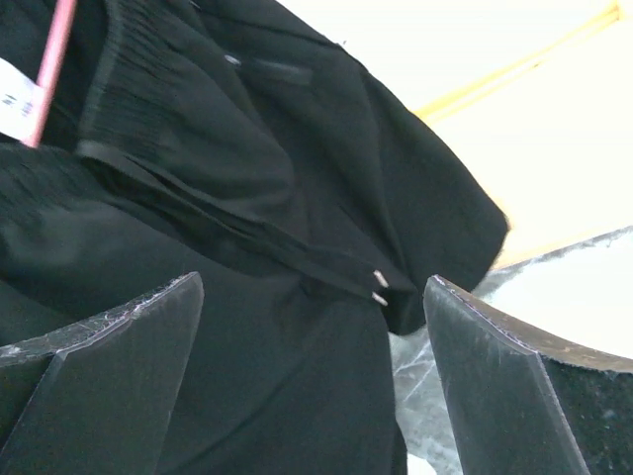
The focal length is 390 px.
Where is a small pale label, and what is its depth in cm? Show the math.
Pixel: (18, 91)
Endpoints: (19, 70), (19, 140)
Span in pixels = 140 - 70 = 70 px
True span ≈ 3.7 cm
Distance from the camera = focal length × true span / span in pixels = 390 × 3.7 / 70 = 20.6 cm
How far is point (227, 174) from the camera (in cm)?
26.9
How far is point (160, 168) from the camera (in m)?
0.238
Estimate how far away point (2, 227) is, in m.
0.183
